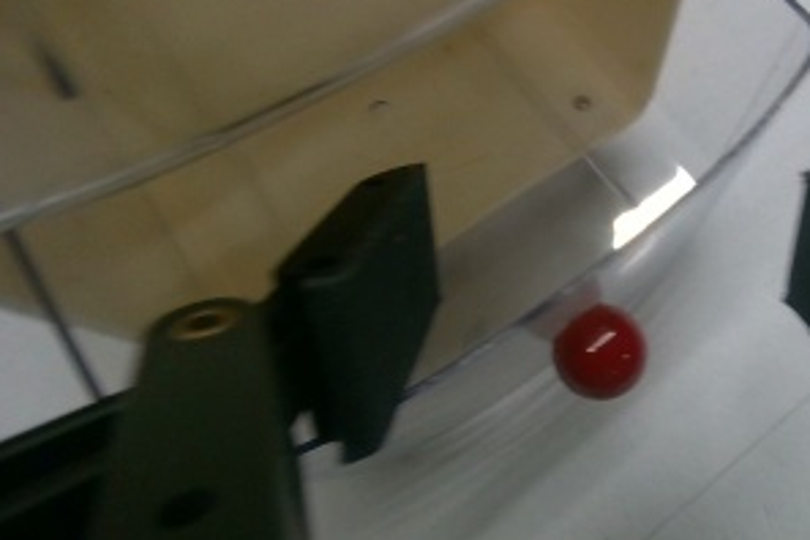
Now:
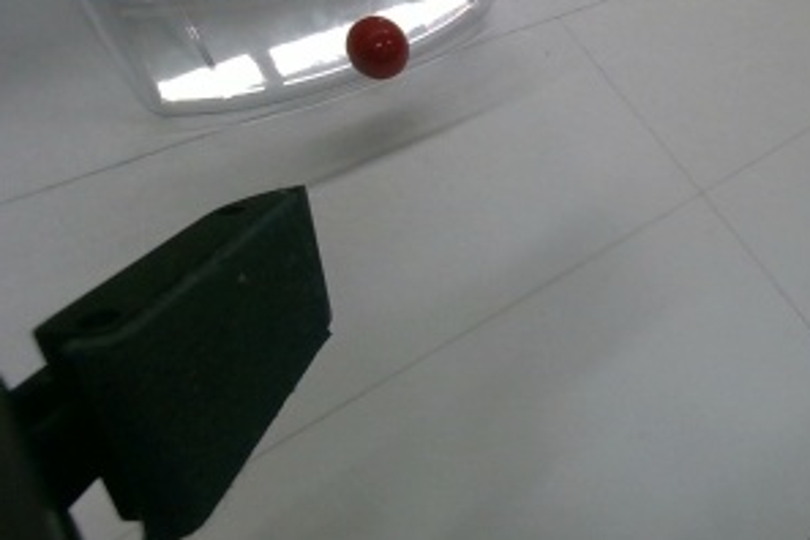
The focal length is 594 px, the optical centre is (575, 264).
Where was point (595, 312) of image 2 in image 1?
out of view
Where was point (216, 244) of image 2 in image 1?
on the gripper
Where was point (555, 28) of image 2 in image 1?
out of view
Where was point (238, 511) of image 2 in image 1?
out of view
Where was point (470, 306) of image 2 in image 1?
out of view
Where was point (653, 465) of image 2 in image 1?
out of view
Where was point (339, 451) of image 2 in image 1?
out of view
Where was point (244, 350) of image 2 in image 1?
on the gripper
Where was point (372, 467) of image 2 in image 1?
out of view
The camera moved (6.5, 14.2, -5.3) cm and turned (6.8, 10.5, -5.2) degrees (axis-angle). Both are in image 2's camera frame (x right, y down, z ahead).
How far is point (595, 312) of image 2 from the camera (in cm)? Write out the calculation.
Same point in image 1: out of view, so can't triangulate
Estimated depth ≈ 18.4 cm
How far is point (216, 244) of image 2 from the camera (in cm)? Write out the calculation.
Same point in image 1: it moves with the camera, so can't triangulate
Estimated depth ≈ 6.8 cm
